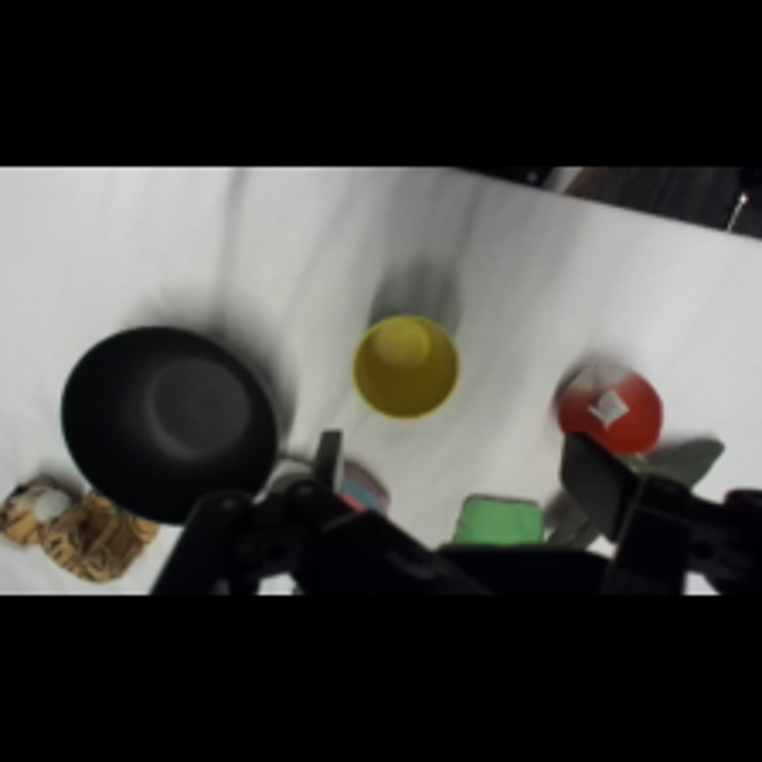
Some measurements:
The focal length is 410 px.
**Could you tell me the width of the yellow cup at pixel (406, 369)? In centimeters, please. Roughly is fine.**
8 centimeters

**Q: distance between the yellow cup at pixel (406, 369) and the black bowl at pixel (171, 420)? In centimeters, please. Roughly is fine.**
23 centimeters

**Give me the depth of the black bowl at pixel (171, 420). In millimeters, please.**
393 millimeters

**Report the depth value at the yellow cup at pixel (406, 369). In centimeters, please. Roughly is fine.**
38 centimeters

